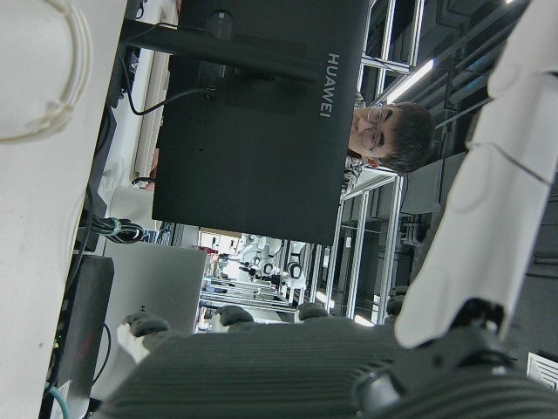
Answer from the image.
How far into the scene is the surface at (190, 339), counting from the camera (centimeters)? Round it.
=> about 10 cm
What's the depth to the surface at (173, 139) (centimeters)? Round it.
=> about 67 cm
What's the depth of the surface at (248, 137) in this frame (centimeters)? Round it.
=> about 67 cm
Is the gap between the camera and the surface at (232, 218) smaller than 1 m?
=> yep
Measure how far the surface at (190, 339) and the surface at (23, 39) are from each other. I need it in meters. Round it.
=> about 0.29 m
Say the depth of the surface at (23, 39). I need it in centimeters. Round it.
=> about 28 cm
